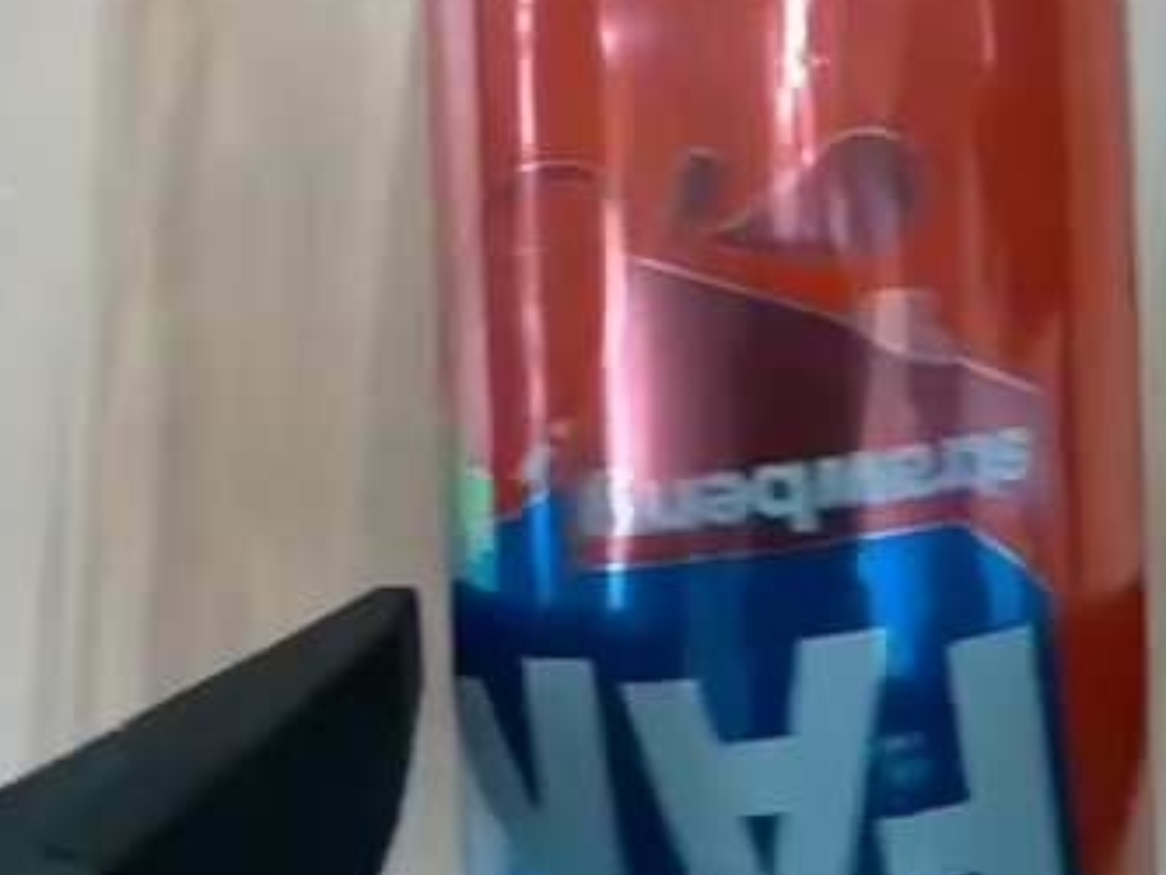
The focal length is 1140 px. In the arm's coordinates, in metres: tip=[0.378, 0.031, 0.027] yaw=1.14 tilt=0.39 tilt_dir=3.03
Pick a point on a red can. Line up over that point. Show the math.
Red can: pixel (775, 439)
Where the gripper would land: (802, 644)
Offset right in the image ~ 0.000 m
Offset up in the image ~ 0.019 m
Image right, in the arm's axes = (cos(yaw), sin(yaw)) = (cos(1.14), sin(1.14)) = (0.418, 0.909)
Image up, in the arm's axes = (-sin(yaw), cos(yaw)) = (-0.909, 0.418)
Move = offset right * image right + offset up * image up = 0.000 * (0.418, 0.909) + 0.019 * (-0.909, 0.418) = (-0.017, 0.008) m
Goal = tip + move = (0.378, 0.031) + (-0.017, 0.008) = (0.361, 0.039) m
Distance to move = sqrt((-0.017)**2 + 0.008**2) = 0.019 m
Lined up before moving (within 0.02 m)? 0.019 < 0.02, so yes
